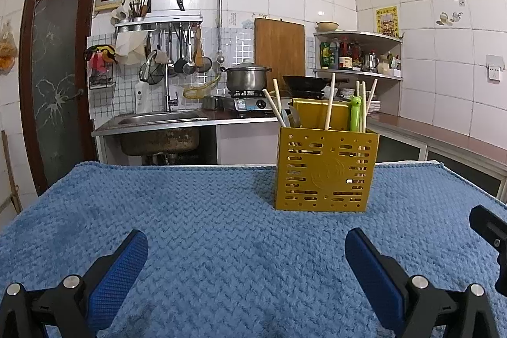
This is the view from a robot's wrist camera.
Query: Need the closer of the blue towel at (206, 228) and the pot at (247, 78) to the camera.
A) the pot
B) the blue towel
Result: B)
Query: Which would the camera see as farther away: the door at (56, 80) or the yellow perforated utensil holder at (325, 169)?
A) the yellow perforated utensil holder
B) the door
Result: B)
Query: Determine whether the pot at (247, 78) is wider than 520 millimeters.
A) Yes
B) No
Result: B)
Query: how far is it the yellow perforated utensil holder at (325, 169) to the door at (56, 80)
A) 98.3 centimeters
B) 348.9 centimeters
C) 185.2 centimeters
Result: C)
